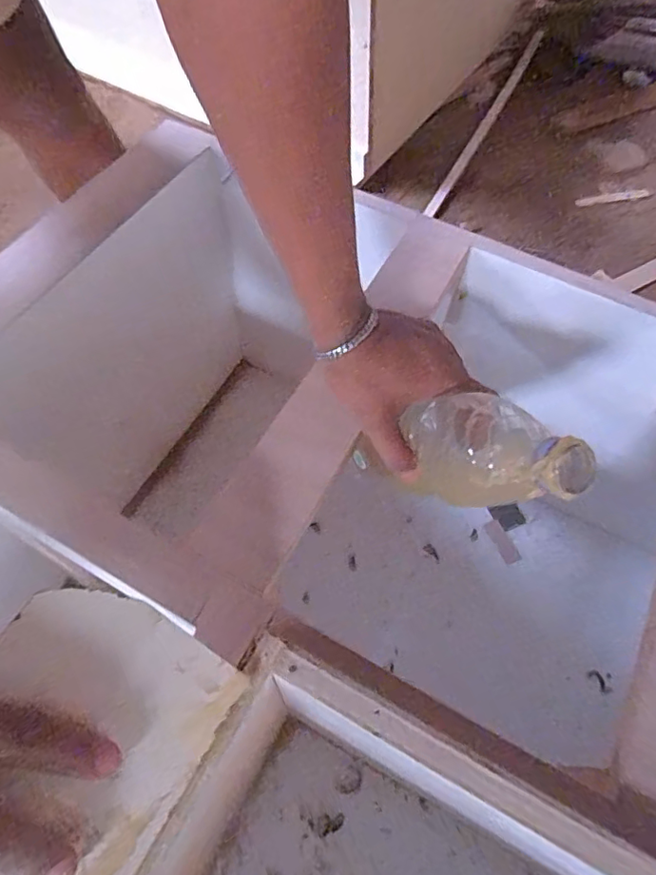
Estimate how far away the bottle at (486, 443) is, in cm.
36.9
